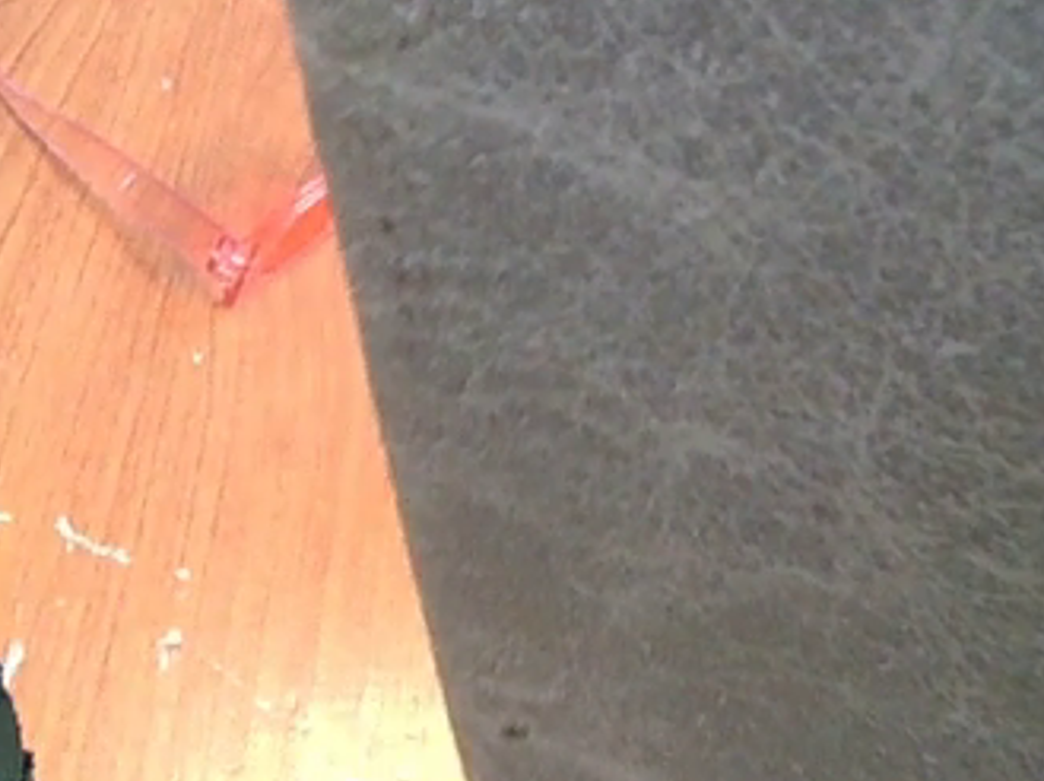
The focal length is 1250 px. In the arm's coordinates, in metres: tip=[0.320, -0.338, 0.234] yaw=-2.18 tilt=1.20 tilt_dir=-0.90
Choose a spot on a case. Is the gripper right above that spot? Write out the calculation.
Case: at (918, 239)
Where the gripper would land: below the image
Error right in the image ≈ -0.009 m
Error up in the image ≈ 0.015 m
Image right, in the arm's axes = (cos(yaw), sin(yaw)) = (cos(-2.18), sin(-2.18)) = (-0.572, -0.820)
Image up, in the arm's axes = (-sin(yaw), cos(yaw)) = (0.820, -0.572)
Move = error right * image right + error up * image up = -0.009 * (-0.572, -0.820) + 0.015 * (0.820, -0.572) = (0.017, -0.001) m
New position = tip + move = (0.320, -0.338) + (0.017, -0.001) = (0.337, -0.339) m
Distance to move = sqrt(0.017^2 + (-0.001)^2) = 0.017 m
Lined up (within 0.02 m)? 0.017 < 0.02, so yes
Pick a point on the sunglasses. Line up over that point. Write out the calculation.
Sunglasses: at (77, 160)
Where the gripper would land: below the image
Error right in the image ≈ -0.025 m
Error up in the image ≈ 0.218 m
Image right, in the arm's axes = (cos(yaw), sin(yaw)) = (cos(-2.18), sin(-2.18)) = (-0.572, -0.820)
Image up, in the arm's axes = (-sin(yaw), cos(yaw)) = (0.820, -0.572)
Move = error right * image right + error up * image up = -0.025 * (-0.572, -0.820) + 0.218 * (0.820, -0.572) = (0.193, -0.104) m
New position = tip + move = (0.320, -0.338) + (0.193, -0.104) = (0.513, -0.442) m
Distance to move = sqrt(0.193^2 + (-0.104)^2) = 0.219 m
Already lined up (within 0.02 m)? 0.219 >= 0.02, so no
